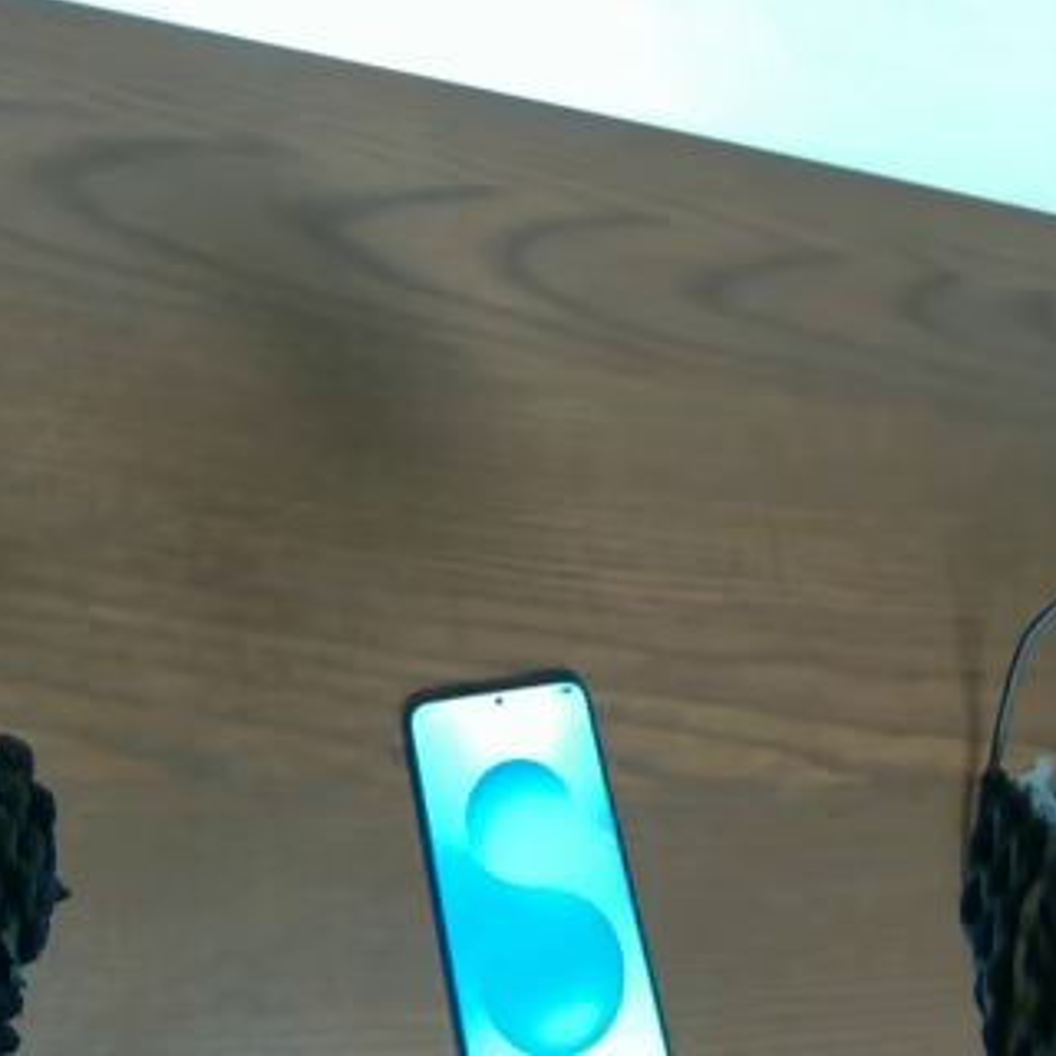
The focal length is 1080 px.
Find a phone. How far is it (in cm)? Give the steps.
Pixel: (546, 955)
Endpoints: (433, 892), (625, 857)
Span in the image = √((625 - 433)² + (892 - 857)²) = 195 px
Real span ≈ 7.5 cm
Distance = focal length × real span / span in the image = 1080 × 7.5 / 195 = 41.5 cm
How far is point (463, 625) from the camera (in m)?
0.434
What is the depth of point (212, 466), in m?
0.427
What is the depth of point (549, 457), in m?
0.482
